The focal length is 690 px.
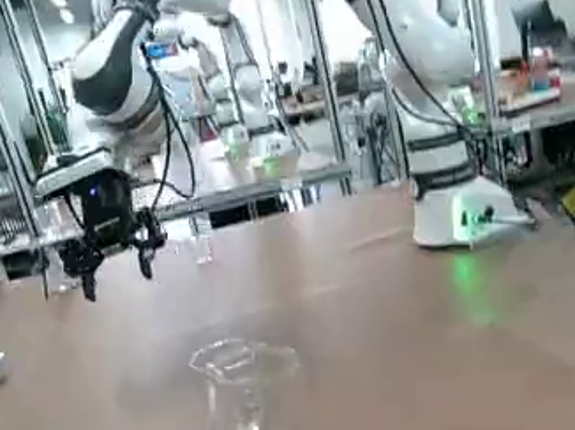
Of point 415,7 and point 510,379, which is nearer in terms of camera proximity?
point 510,379

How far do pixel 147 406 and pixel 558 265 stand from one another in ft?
2.200

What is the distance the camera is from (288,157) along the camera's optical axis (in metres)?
3.146

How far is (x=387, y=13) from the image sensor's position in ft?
3.805

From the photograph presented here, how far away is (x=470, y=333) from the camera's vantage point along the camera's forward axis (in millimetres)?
900

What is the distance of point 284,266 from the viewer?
141.6cm

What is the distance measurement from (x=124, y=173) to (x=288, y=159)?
2154 mm

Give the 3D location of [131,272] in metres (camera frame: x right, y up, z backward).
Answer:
(-0.376, -0.141, -1.660)

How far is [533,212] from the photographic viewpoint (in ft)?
4.507

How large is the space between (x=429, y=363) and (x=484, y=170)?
60.2 centimetres

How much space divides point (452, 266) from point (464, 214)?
142 mm

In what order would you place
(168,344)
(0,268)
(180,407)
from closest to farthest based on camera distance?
(180,407) → (168,344) → (0,268)

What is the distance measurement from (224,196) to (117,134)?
1666mm

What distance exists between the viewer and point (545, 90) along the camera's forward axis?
10.141 ft

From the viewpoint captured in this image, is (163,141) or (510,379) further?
(163,141)

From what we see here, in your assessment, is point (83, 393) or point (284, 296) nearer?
point (83, 393)

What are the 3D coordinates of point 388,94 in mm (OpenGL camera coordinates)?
(188, 221, -1295)

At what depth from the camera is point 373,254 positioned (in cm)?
136.3

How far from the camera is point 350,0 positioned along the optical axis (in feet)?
3.849

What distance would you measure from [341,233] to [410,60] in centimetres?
50.7

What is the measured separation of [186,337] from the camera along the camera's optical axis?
112.8 centimetres

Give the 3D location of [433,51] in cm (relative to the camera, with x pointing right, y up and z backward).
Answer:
(24.2, 26.8, -116.6)

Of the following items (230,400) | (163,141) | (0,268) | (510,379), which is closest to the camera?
(230,400)
